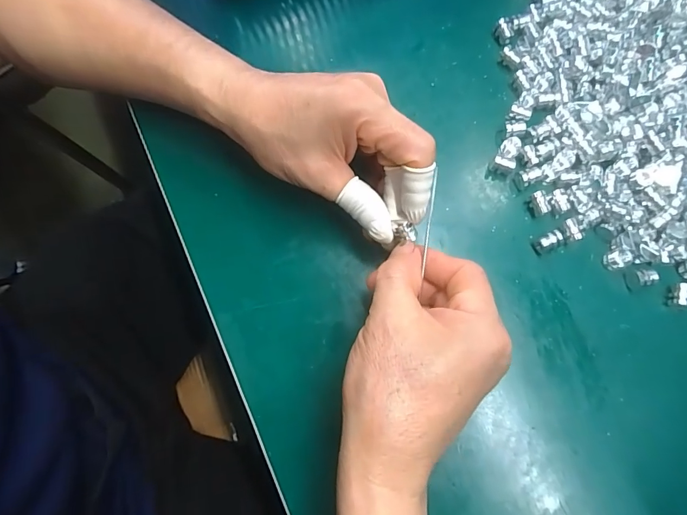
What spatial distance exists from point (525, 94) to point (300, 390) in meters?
0.263

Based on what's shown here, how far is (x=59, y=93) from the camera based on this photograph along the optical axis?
1137 mm

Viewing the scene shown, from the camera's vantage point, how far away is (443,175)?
296 millimetres

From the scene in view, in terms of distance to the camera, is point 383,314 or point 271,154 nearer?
point 383,314

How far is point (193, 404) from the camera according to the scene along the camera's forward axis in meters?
0.556

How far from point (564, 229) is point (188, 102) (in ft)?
0.840

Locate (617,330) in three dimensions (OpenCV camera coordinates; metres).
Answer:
(0.184, 0.049, 0.258)

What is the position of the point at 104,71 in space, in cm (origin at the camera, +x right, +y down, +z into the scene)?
(-15.1, -11.8, 27.7)

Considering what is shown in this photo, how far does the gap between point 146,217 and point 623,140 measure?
468 millimetres

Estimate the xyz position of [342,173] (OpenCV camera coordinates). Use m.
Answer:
(0.000, -0.049, 0.238)

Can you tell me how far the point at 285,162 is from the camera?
238 millimetres

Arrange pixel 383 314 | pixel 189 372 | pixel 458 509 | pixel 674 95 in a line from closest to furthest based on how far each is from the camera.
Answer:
1. pixel 383 314
2. pixel 458 509
3. pixel 674 95
4. pixel 189 372

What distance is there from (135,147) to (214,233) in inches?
44.47

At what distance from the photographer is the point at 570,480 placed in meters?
0.238

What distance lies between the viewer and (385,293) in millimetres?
210

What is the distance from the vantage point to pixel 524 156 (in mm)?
283

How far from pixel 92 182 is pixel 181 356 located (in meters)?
0.585

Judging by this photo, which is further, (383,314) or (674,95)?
(674,95)

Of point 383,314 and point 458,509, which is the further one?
point 458,509

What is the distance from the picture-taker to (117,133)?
122.3 cm

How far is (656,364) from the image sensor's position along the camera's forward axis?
0.820 feet

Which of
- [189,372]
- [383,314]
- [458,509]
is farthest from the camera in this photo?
[189,372]

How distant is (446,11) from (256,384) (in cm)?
32.4
